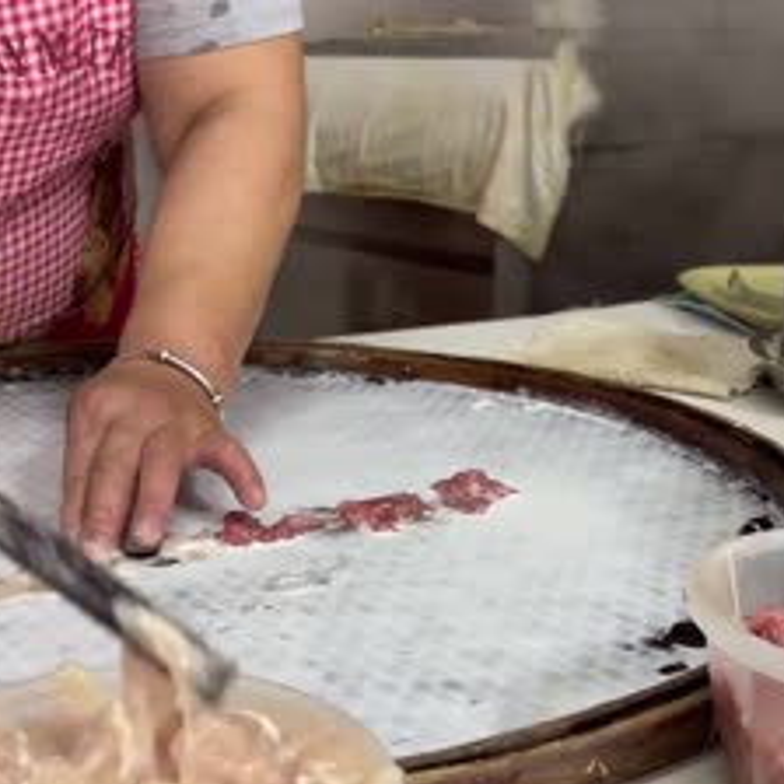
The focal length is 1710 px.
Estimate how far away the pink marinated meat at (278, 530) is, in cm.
88.6
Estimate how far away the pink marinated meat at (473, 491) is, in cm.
92.7
